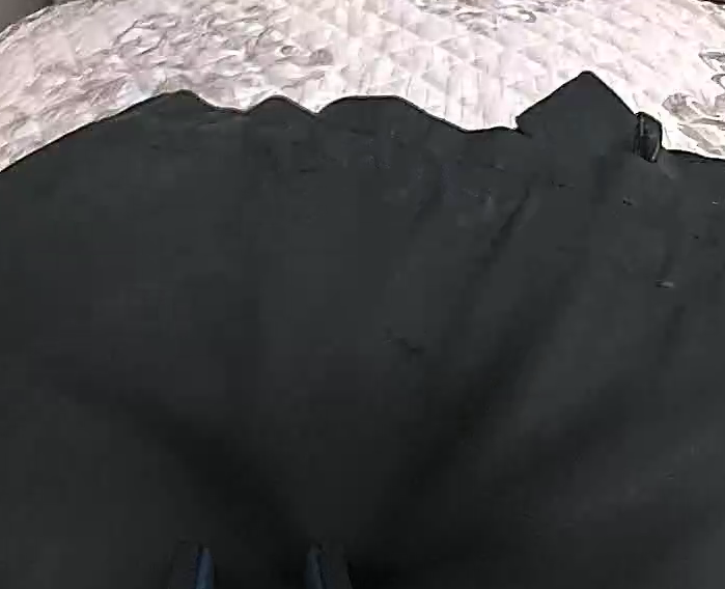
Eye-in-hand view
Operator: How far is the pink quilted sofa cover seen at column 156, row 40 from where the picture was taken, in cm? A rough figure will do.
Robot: 38cm
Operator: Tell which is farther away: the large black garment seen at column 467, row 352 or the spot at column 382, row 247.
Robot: the spot at column 382, row 247
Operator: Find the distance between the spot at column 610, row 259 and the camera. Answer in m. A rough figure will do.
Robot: 0.15m
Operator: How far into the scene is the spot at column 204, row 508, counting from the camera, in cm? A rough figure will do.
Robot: 11cm
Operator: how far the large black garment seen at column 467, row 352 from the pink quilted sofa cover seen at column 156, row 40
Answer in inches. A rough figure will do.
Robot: 13in
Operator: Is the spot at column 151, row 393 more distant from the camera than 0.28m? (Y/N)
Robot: N
